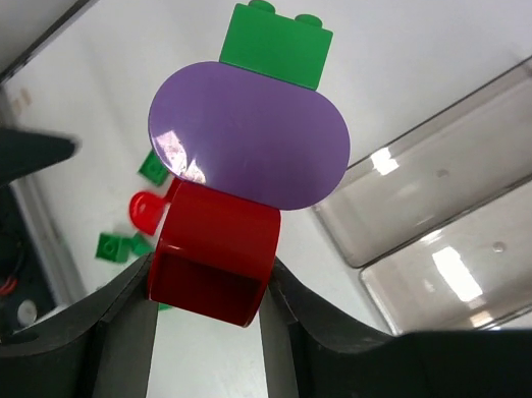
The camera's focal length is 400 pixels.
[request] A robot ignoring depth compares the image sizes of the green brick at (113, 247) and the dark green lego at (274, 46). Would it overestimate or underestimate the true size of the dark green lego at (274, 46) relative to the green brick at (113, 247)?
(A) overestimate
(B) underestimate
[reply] A
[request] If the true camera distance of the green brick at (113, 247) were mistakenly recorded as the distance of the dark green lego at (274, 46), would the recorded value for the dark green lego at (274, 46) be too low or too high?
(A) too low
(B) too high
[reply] B
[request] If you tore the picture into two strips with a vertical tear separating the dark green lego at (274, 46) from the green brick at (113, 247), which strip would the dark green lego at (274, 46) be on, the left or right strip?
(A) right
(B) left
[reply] A
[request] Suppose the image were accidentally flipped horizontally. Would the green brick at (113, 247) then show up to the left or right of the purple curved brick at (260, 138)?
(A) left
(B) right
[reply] B
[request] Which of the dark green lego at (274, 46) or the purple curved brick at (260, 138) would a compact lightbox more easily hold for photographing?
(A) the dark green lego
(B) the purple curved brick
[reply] A
